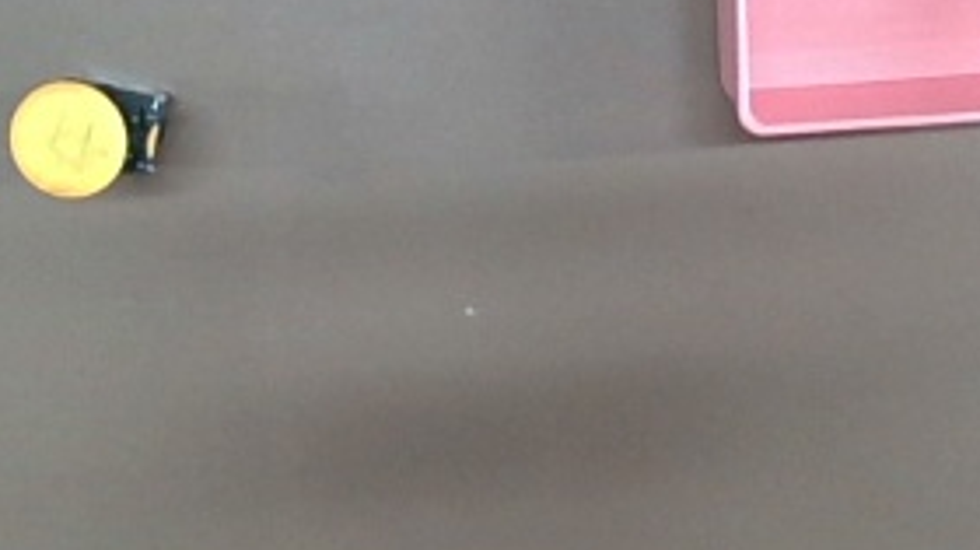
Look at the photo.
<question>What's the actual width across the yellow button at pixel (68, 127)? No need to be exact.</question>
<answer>4 cm</answer>
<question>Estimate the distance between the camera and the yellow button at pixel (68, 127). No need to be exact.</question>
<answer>45 cm</answer>
